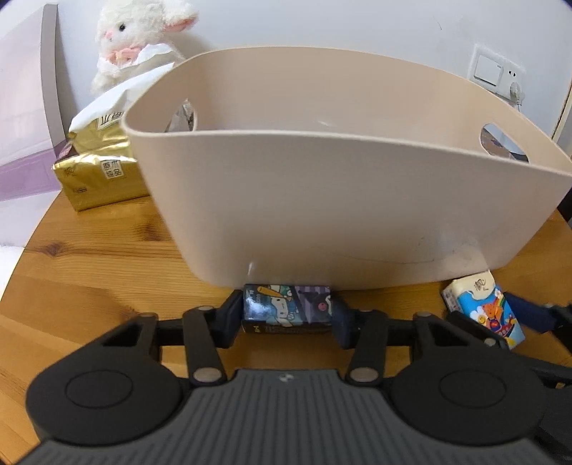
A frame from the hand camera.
(1) Would pixel (x=338, y=164) be more than 3.7 cm from the camera in this shot? (yes/no)
Solution: Yes.
(2) Would pixel (x=419, y=327) be more than 4 cm from the camera in this shot? (yes/no)
Solution: Yes.
(3) Would pixel (x=198, y=89) be more than 16 cm from the camera in this shot? (yes/no)
Solution: Yes.
(4) Would pixel (x=252, y=352) be more than 30 cm from the camera in this shot? (yes/no)
Solution: No.
(5) Would pixel (x=64, y=234) be more than 14 cm from the camera in this shot? (yes/no)
Solution: Yes.
